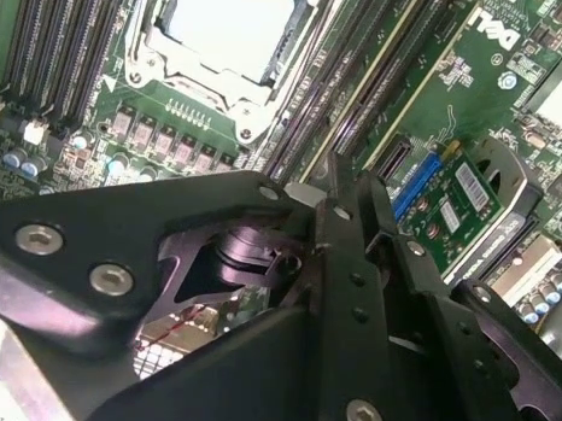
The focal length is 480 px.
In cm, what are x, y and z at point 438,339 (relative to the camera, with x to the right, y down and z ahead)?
(3.0, 2.4, 8.8)

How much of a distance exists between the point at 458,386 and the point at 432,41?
0.16 m

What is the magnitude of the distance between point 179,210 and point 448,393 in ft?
0.19

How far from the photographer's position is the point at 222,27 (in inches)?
7.99

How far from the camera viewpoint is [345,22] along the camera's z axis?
0.664 ft

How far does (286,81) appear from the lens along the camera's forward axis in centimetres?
21.7

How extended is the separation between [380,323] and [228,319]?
8.25 inches

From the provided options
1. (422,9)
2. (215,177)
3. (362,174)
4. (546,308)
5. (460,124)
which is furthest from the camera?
(546,308)

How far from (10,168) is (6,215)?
206 millimetres

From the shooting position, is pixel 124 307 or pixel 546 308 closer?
pixel 124 307

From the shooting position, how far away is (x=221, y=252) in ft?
0.37

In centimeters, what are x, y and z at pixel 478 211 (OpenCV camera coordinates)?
(7.5, 0.0, 17.7)

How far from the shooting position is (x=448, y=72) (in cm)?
21.2

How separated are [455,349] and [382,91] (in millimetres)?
152

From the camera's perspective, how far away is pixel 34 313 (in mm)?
69

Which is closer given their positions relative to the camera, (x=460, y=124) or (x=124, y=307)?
(x=124, y=307)

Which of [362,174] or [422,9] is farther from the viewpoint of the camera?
[422,9]

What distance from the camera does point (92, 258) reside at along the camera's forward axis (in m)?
0.07

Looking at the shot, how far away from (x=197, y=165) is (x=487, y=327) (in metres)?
0.17

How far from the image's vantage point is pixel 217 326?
0.28 meters

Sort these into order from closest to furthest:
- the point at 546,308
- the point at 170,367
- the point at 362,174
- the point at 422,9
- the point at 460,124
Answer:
the point at 170,367 < the point at 362,174 < the point at 422,9 < the point at 460,124 < the point at 546,308

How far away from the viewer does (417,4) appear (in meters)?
0.19

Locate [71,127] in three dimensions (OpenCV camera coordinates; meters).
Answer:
(-0.099, -0.039, 0.233)
